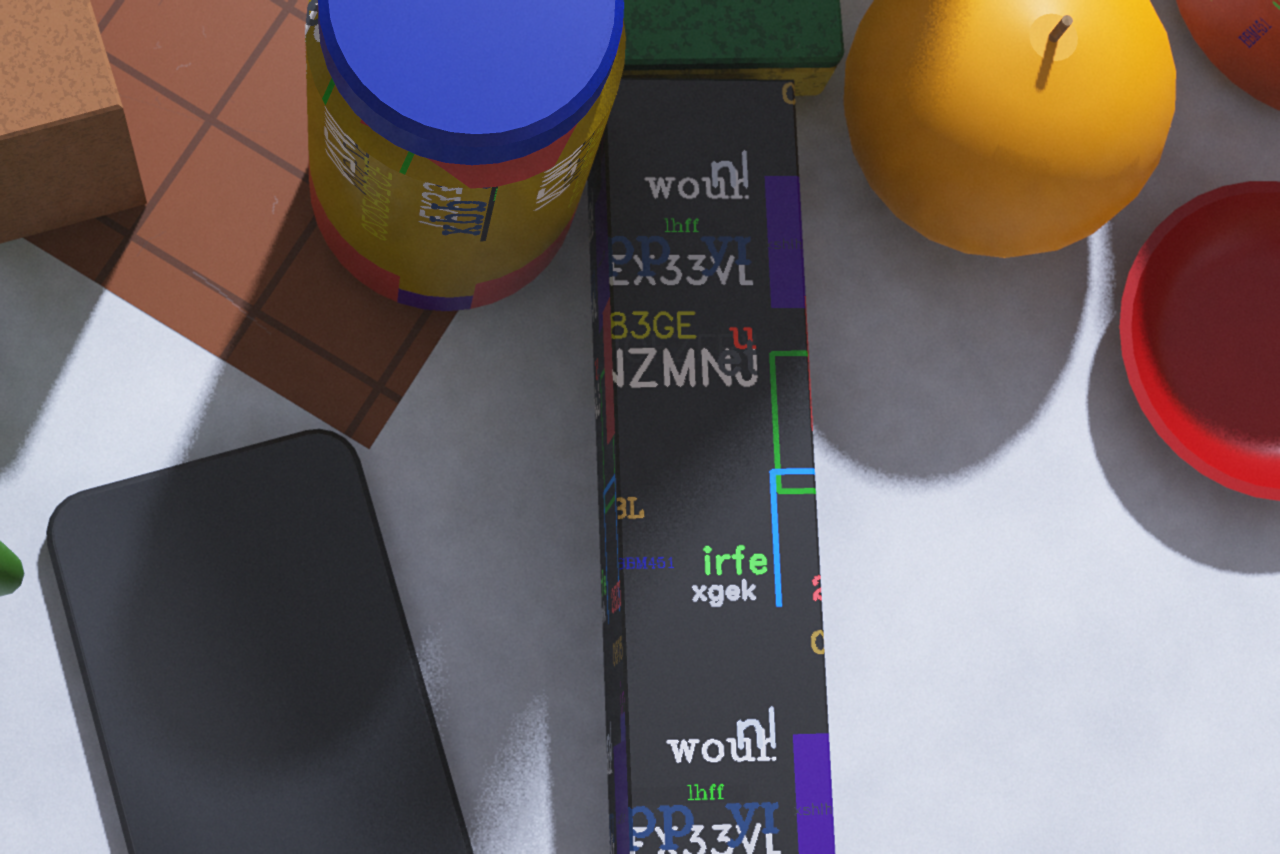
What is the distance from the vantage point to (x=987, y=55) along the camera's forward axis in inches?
20.61

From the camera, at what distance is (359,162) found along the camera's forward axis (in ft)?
1.561

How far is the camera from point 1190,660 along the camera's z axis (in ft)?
1.884

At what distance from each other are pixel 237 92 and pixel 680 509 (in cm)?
15.6

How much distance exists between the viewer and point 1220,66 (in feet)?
1.971

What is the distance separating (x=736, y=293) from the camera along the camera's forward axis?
0.538 metres

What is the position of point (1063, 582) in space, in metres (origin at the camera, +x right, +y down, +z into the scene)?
(0.105, 0.039, 0.574)

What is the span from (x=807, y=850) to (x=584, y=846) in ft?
0.196

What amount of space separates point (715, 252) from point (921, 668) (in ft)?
0.377

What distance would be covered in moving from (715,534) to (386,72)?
5.43 inches

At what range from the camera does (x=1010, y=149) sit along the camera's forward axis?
525 mm

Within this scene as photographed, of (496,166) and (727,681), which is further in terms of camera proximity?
(727,681)

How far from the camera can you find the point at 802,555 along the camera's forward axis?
527 millimetres

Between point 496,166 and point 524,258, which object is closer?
point 496,166

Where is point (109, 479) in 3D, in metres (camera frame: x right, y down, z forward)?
(-0.126, 0.012, 0.549)

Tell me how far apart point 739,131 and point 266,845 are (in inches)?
7.84

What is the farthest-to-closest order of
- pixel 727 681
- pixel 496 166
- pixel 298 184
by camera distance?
pixel 298 184, pixel 727 681, pixel 496 166

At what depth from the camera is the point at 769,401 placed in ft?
1.752

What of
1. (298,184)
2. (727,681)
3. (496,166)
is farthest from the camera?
(298,184)

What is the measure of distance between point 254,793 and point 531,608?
0.079 metres

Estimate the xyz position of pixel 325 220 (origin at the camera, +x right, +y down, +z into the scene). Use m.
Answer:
(-0.074, -0.049, 0.545)

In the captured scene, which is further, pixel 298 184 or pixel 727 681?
pixel 298 184

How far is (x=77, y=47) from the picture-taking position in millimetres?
497
